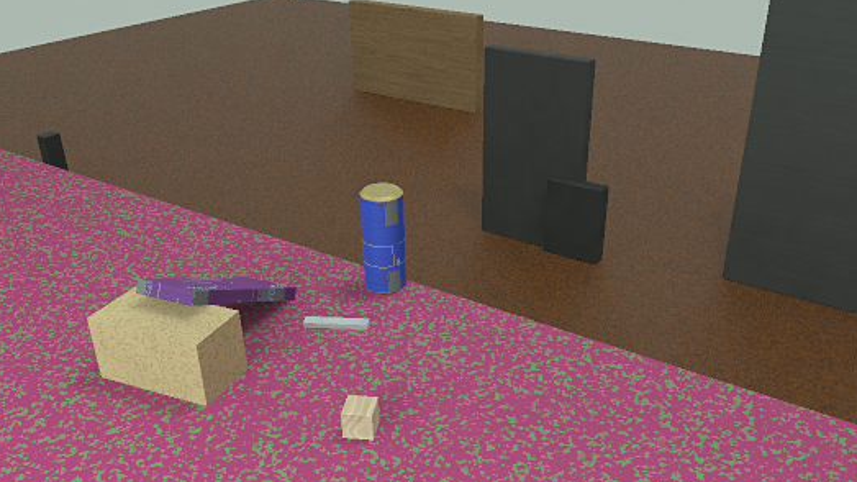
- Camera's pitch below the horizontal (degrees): 26
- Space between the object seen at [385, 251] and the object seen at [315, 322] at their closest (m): 0.065
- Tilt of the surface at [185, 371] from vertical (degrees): 0
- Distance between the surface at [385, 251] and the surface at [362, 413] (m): 0.281
